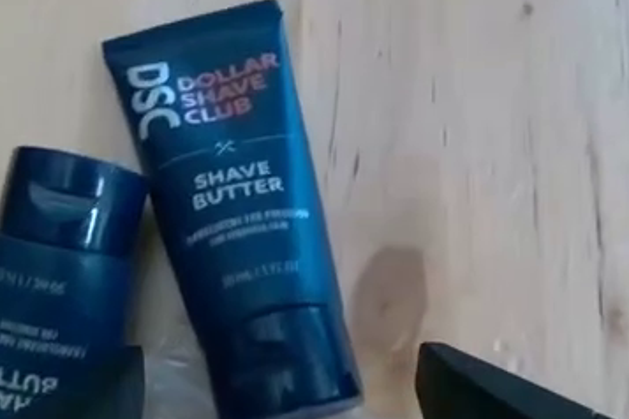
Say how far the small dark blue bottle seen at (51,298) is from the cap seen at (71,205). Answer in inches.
My estimate is 0.7 in.
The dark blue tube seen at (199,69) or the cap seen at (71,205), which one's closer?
The nearer one is the cap.
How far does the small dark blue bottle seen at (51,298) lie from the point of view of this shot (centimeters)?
Its depth is about 11.1 cm.
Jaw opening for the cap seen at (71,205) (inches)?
0.7 in or so.
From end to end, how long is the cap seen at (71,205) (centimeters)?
That's around 2.7 cm.
